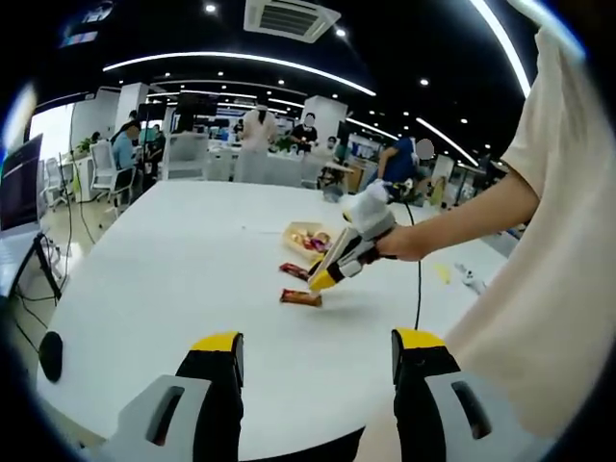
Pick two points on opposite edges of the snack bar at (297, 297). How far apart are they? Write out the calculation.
Real span ≈ 8.2 cm
Endpoints: (281, 295), (321, 300)
Span in the image = √((321 − 281)² + (300 − 295)²) = 40 px
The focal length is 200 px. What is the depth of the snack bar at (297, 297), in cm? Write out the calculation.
Depth = focal length × real span ÷ span in the image = 200 × 8.2 ÷ 40 = 41.0 cm
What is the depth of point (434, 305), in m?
0.465
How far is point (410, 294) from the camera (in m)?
0.499
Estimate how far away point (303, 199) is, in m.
1.049
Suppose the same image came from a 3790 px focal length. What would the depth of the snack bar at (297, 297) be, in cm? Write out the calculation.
Depth = focal length × real span ÷ span in the image = 3790 × 8.2 ÷ 40 = 776.9 cm
